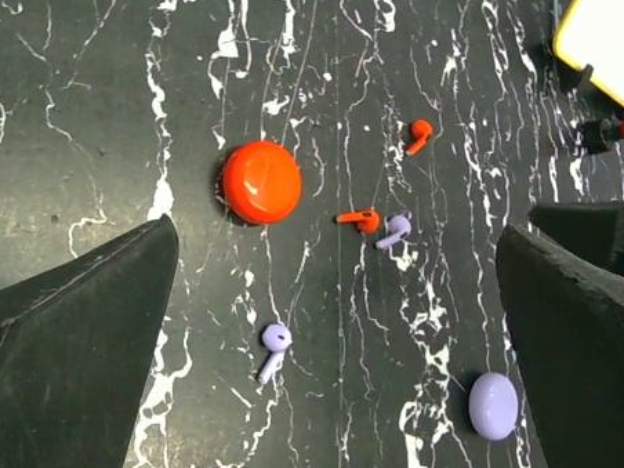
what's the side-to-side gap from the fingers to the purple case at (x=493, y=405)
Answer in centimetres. It's 12.1 cm right.
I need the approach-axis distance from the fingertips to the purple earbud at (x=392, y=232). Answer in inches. Roughly 5.4 in.
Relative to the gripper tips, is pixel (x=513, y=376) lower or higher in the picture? Pixel (x=513, y=376) is lower in the picture.
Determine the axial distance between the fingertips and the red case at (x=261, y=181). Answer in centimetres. Roughly 11.1 cm.
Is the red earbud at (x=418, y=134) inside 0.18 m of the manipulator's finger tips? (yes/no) No
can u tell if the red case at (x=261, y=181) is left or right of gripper It's left for the red case at (x=261, y=181).
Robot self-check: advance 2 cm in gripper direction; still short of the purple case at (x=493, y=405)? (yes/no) Yes
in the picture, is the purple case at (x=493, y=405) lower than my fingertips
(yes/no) Yes.
